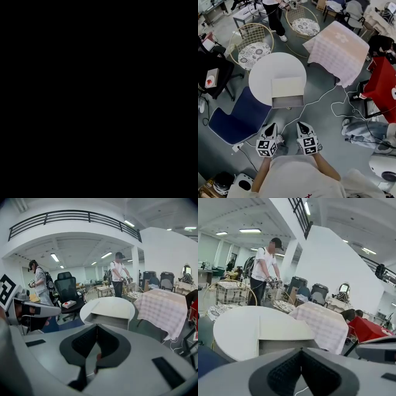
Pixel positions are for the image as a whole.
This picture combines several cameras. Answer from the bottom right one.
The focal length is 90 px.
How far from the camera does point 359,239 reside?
5.251 m

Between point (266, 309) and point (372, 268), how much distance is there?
6.444 meters

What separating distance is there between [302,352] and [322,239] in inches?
174.57

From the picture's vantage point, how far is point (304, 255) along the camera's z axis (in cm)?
383.7

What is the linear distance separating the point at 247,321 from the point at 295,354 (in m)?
0.448

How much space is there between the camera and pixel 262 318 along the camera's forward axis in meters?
0.381

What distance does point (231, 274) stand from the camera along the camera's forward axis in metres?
2.979

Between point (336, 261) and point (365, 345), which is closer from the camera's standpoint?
point (365, 345)

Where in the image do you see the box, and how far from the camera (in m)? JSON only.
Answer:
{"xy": [283, 330], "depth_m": 0.351}

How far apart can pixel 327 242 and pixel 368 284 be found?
8.190 feet

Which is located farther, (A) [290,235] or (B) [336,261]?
(B) [336,261]

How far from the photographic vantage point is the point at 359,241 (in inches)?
213.73

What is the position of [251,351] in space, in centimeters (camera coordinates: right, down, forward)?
(-16.5, 19.2, 27.3)

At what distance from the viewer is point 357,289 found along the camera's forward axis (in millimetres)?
3318

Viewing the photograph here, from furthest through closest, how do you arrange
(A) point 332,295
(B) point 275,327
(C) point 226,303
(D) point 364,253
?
(D) point 364,253
(A) point 332,295
(C) point 226,303
(B) point 275,327

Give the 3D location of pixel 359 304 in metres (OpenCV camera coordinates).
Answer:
(2.606, 0.294, 3.312)

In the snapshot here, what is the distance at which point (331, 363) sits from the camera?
6.2cm

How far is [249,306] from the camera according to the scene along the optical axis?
2.015 feet
